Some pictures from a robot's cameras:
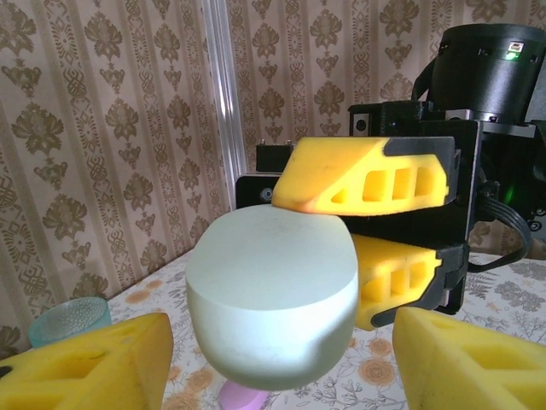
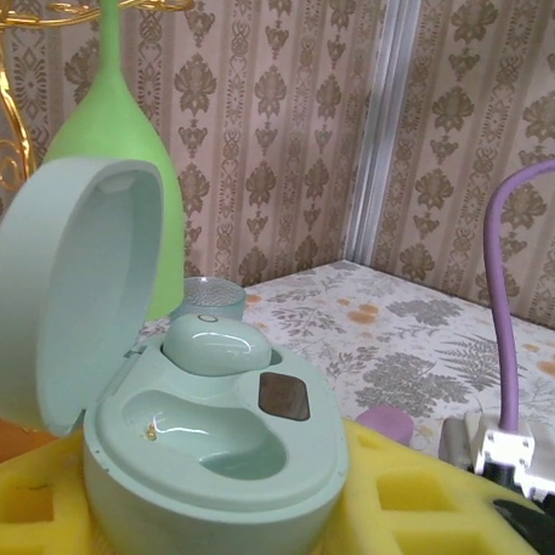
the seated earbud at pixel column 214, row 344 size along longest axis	21 mm.
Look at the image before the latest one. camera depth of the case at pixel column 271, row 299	61 mm.
